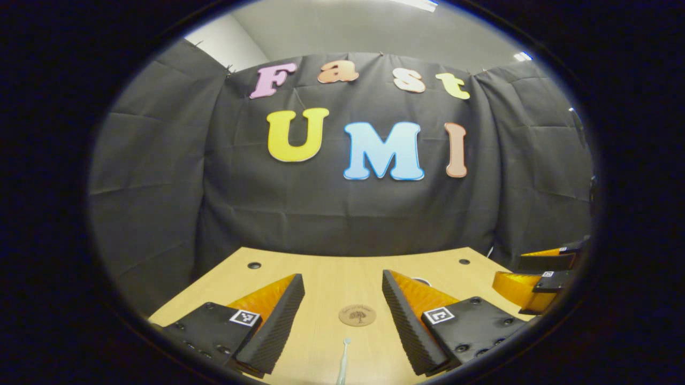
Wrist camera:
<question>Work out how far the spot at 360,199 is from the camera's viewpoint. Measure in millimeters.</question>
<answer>859 mm.</answer>
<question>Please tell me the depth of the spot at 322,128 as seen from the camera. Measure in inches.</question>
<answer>33.0 in.</answer>
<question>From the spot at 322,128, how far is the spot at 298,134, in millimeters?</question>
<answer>137 mm.</answer>
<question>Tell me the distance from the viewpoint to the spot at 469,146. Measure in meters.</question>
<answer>0.793 m.</answer>
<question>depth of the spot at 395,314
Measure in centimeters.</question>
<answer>9.6 cm.</answer>
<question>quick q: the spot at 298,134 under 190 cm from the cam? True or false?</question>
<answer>True.</answer>
